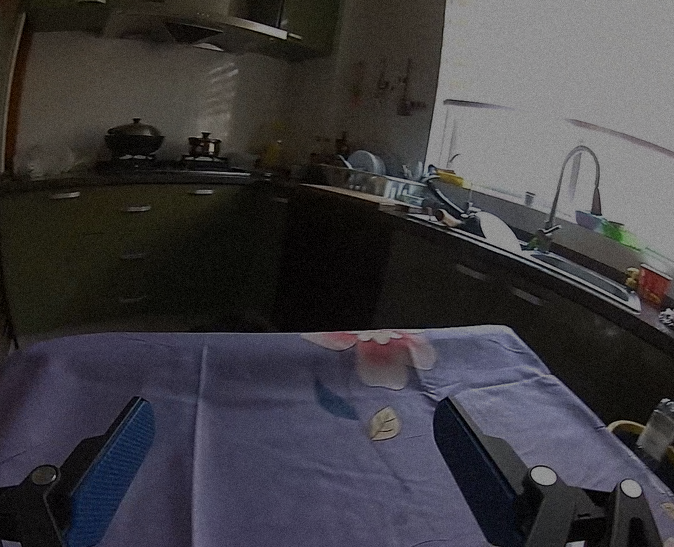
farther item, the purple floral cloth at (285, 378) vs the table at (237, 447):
The purple floral cloth.
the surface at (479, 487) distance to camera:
7.6 cm.
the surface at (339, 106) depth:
204.1 cm.
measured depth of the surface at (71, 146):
145.0 cm.
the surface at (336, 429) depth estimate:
29.0 cm.
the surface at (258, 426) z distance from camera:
27.3 cm.
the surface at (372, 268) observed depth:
126.9 cm.
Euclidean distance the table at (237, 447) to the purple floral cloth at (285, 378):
9.9 cm.
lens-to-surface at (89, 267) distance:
132.8 cm.
